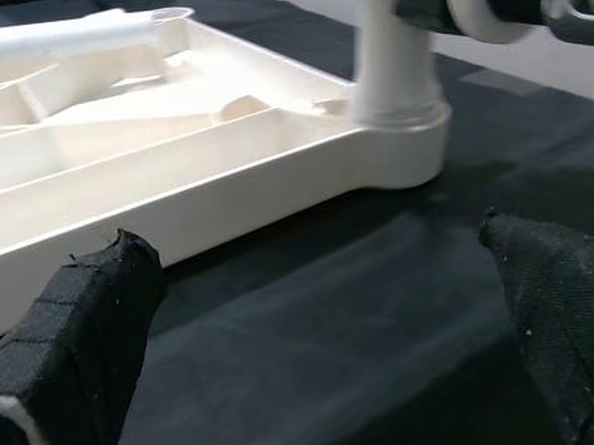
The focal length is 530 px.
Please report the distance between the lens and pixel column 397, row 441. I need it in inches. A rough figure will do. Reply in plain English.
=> Somewhere near 7 in.
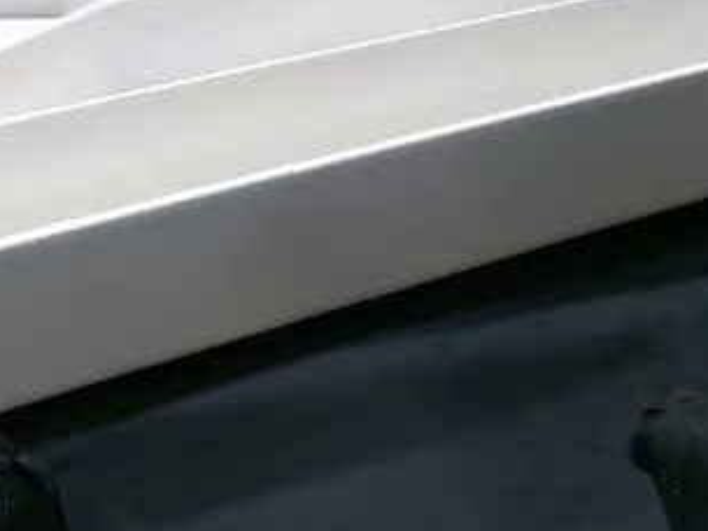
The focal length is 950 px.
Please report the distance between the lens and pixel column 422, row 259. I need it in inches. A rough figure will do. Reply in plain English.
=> Somewhere near 7 in.
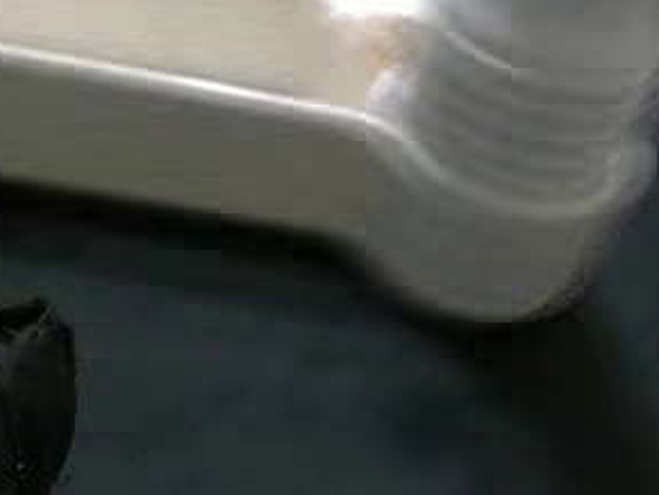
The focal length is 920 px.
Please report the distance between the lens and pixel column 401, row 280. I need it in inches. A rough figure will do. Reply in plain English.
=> Somewhere near 8 in.
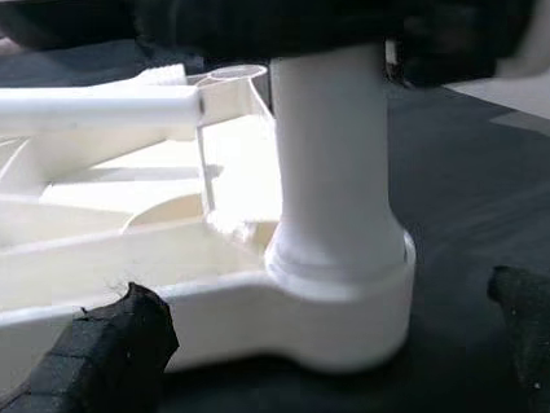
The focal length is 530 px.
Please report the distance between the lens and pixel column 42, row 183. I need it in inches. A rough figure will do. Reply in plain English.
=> Somewhere near 13 in.
